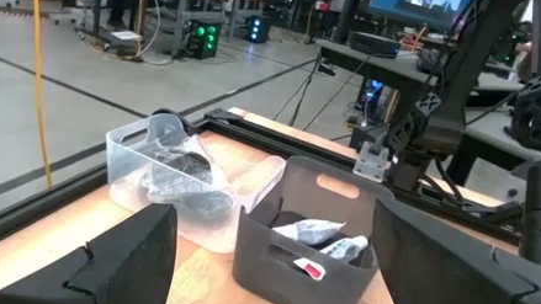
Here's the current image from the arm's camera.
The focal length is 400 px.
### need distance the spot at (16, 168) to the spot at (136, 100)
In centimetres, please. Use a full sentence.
Taking depth into account, the spot at (16, 168) and the spot at (136, 100) are 129 cm apart.

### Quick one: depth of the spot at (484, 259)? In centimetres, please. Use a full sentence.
The spot at (484, 259) is at a depth of 7 cm.

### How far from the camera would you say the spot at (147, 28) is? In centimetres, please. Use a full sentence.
Seen from the camera, the spot at (147, 28) lies at a depth of 446 cm.

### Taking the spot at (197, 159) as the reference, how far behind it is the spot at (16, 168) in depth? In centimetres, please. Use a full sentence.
Subtracting the depth of the spot at (197, 159) from that of the spot at (16, 168) gives 141 cm.

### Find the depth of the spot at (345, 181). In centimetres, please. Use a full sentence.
Relative to the camera, the spot at (345, 181) sits at a depth of 55 cm.

